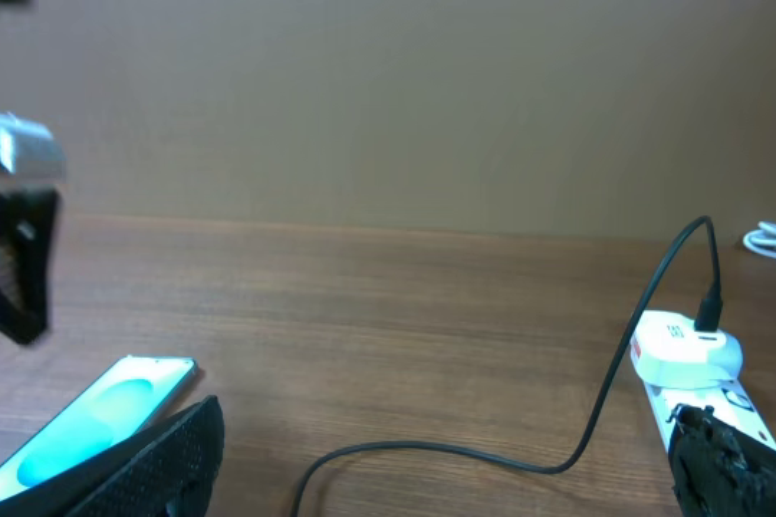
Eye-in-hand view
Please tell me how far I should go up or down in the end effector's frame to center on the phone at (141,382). 6.5 in down
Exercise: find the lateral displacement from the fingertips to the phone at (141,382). 9.3 in to the left
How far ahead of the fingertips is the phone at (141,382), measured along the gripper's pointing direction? ~8.3 in
